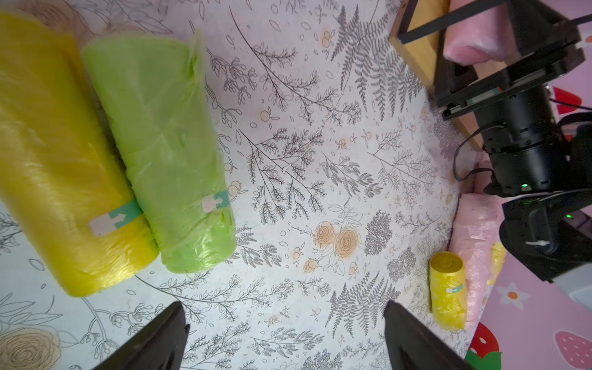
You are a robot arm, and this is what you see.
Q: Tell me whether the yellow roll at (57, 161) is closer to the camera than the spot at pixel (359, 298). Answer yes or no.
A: yes
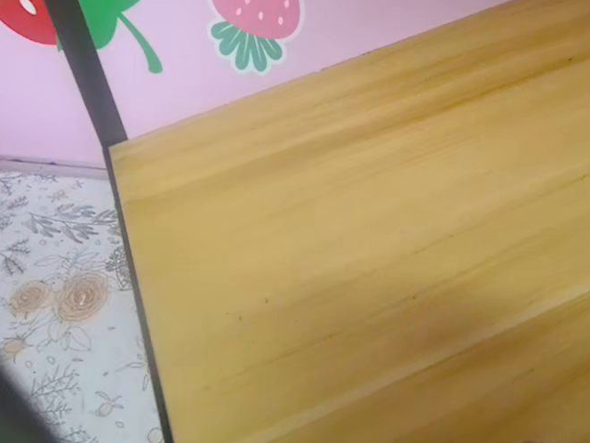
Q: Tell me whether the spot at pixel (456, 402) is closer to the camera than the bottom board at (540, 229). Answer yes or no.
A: yes
